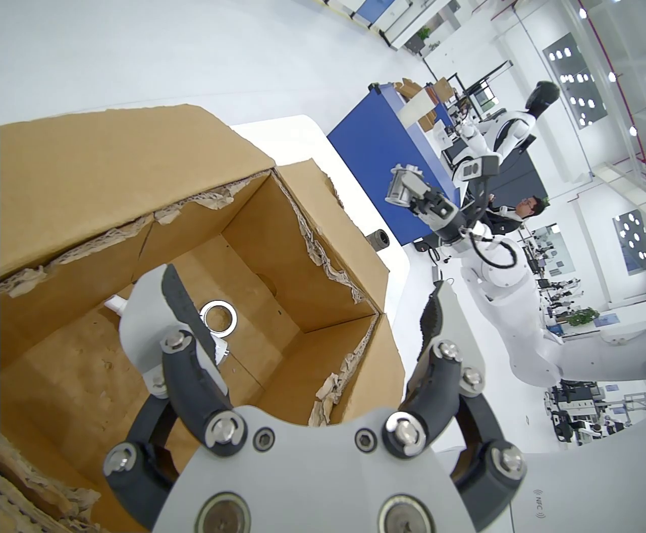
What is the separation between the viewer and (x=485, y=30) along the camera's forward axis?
4685 millimetres

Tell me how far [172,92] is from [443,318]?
5.694ft

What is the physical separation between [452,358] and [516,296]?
48.1cm

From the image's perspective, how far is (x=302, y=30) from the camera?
2884mm

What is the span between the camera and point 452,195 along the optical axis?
3.546 feet

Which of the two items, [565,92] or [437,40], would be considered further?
[437,40]

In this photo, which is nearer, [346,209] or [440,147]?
[346,209]

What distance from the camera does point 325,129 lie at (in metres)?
2.307

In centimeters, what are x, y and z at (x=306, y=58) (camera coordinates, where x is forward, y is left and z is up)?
(260.4, 9.0, 240.6)

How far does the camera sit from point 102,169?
0.162 meters

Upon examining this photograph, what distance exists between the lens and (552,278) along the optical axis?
5205 millimetres

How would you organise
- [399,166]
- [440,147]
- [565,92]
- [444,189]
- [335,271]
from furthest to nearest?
[565,92]
[440,147]
[444,189]
[399,166]
[335,271]

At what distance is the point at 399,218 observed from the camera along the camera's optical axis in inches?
43.35

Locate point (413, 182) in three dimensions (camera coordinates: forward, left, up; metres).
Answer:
(0.406, -0.169, 0.153)

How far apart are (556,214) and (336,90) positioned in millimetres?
5646

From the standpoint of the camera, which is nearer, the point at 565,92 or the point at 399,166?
the point at 399,166

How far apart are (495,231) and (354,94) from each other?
2523 millimetres

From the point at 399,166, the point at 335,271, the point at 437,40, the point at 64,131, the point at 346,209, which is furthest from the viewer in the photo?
the point at 437,40

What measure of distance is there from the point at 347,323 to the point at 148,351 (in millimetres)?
289

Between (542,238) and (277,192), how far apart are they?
7.221 m

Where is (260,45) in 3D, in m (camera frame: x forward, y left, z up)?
(2.074, 0.484, 2.057)

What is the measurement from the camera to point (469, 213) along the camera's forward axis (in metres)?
0.436

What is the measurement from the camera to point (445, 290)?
11.4 cm
